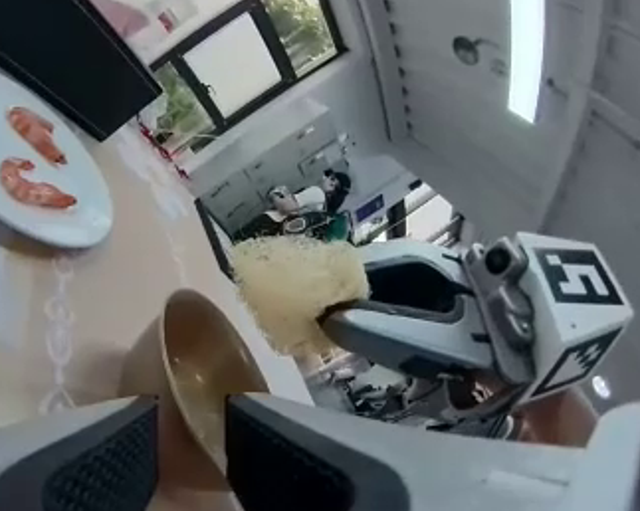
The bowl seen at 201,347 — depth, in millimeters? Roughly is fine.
185 mm
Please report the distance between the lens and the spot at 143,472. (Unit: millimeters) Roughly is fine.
79 mm
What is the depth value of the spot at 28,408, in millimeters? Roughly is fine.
67 mm
